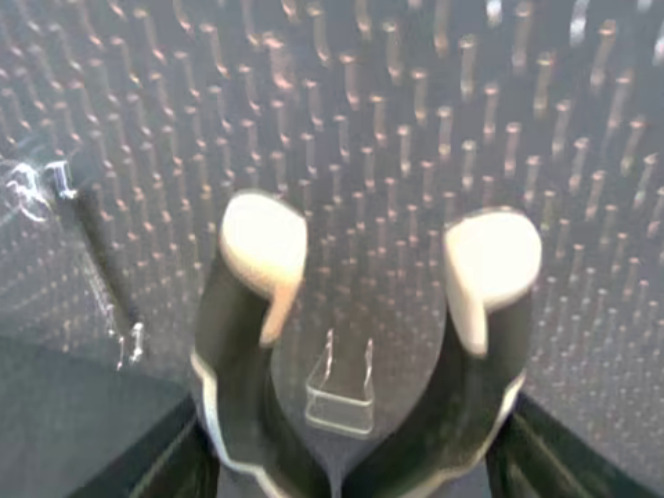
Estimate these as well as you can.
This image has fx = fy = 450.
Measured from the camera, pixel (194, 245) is 10.2 in away.
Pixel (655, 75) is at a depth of 5.5 in.
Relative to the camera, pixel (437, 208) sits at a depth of 7.8 in.
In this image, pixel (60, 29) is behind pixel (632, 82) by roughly 1.2 in.
